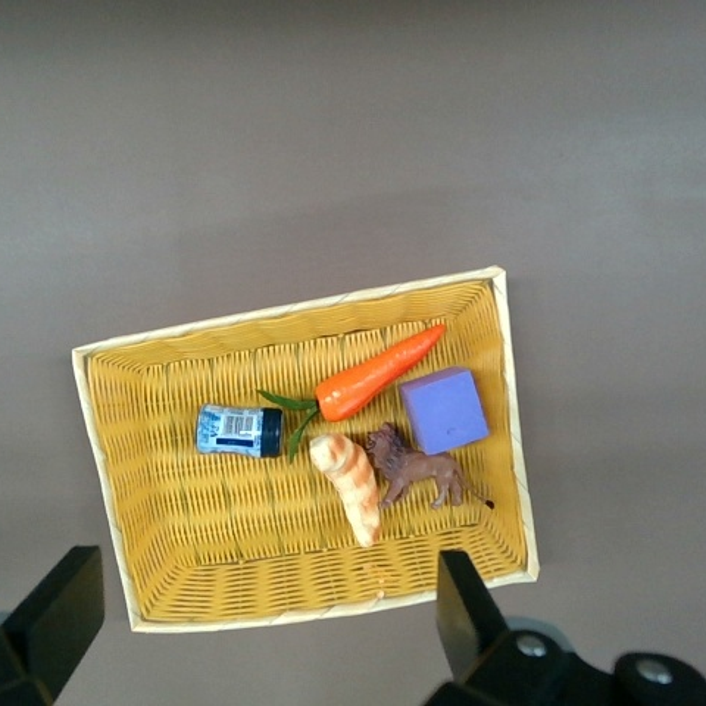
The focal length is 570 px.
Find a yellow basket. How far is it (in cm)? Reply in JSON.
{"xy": [230, 540], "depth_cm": 58.2}
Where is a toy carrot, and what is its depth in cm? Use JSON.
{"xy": [344, 393], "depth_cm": 53.0}
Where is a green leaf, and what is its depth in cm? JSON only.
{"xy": [278, 400], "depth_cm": 54.7}
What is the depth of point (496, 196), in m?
0.550
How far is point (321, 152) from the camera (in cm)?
54.8
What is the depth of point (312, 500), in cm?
57.6
